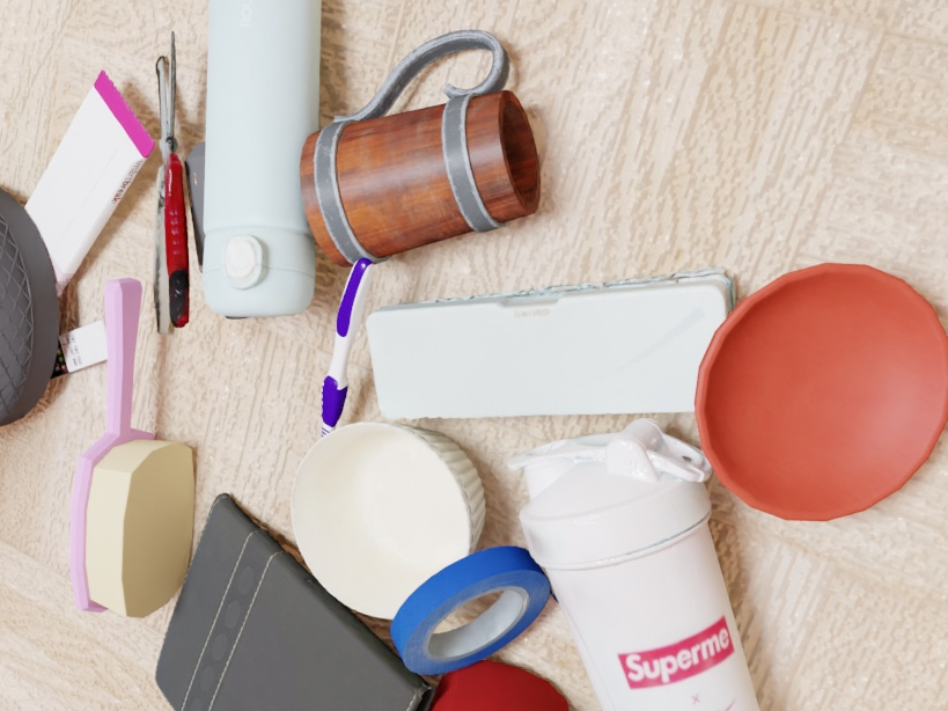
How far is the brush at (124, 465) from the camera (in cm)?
70.8
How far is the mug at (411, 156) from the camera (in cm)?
58.3
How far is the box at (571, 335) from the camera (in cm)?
57.7
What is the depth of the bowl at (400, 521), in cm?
62.8
